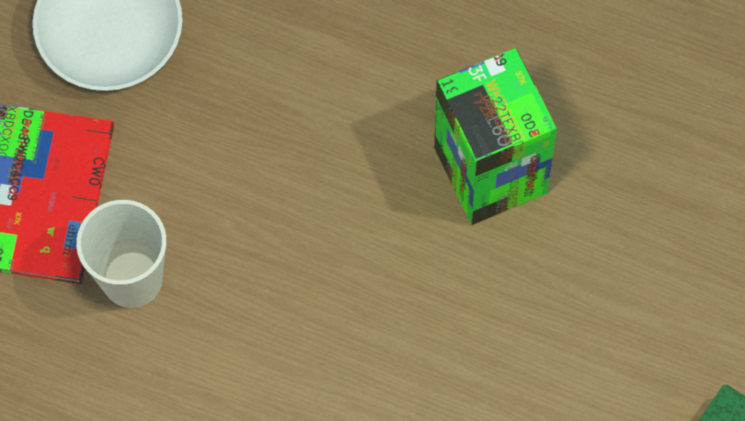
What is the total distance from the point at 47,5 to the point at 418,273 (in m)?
0.358

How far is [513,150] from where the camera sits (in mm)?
1968

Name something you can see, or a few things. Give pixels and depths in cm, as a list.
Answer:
- box (494, 136): 196.2 cm
- bowl (106, 39): 213.6 cm

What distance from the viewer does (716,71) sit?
2.126m

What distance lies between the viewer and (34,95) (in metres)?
2.125

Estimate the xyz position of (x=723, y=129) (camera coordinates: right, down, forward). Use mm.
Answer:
(271, -63, 2110)

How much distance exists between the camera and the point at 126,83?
209.3 cm

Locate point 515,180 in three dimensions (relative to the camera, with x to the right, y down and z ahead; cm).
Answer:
(10.6, -2.3, 203.1)

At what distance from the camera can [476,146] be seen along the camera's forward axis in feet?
6.429

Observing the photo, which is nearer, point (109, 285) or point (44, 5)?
point (109, 285)

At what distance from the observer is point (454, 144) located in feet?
6.601

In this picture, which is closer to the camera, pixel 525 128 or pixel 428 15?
pixel 525 128

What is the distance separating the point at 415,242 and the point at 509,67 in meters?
0.176

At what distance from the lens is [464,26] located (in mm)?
2141

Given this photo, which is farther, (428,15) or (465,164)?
(428,15)

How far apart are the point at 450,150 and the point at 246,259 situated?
0.178 meters

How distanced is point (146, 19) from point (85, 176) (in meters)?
0.140

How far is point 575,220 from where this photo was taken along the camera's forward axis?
2086 millimetres
